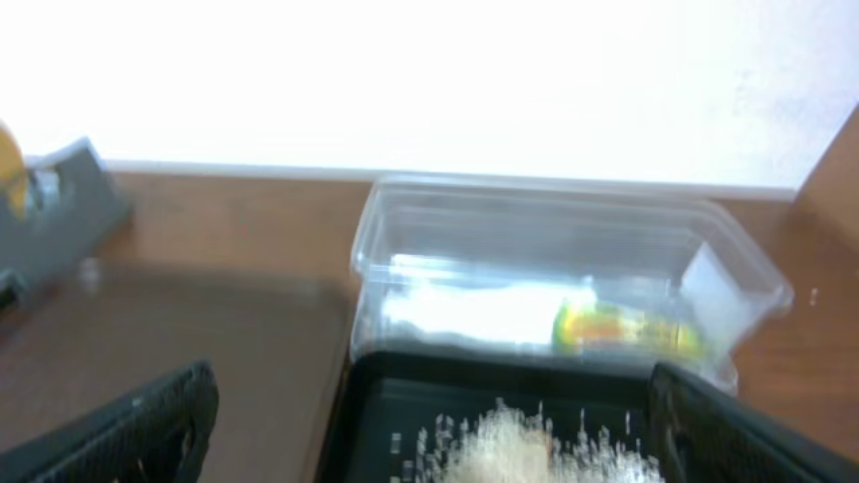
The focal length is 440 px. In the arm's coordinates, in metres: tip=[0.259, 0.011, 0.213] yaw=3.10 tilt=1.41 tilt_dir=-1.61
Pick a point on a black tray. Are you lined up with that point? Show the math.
Black tray: pixel (410, 387)
Going straight down, the gripper lands: below the picture
Gap right in the picture ≈ -0.013 m
Gap up in the picture ≈ 0.166 m
Picture right, in the arm's axes = (cos(yaw), sin(yaw)) = (cos(3.10), sin(3.10)) = (-0.999, 0.042)
Picture up, in the arm's axes = (-sin(yaw), cos(yaw)) = (-0.042, -0.999)
Move = gap right × picture right + gap up × picture up = -0.013 × (-0.999, 0.042) + 0.166 × (-0.042, -0.999) = (0.006, -0.166) m
New position = tip + move = (0.259, 0.011) + (0.006, -0.166) = (0.265, -0.155) m
Length of the move = √(0.006² + (-0.166)²) = 0.166 m
Lined up (within 0.02 m)? 0.166 ≥ 0.02, so no
